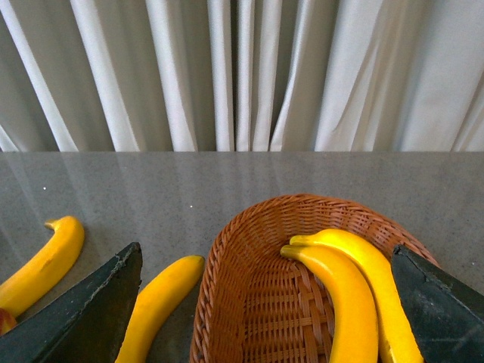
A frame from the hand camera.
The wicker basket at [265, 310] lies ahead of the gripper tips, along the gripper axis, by 0.137 m.
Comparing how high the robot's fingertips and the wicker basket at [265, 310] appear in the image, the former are higher.
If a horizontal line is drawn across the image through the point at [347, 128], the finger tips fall below it.
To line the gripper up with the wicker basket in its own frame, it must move 0.210 m down.
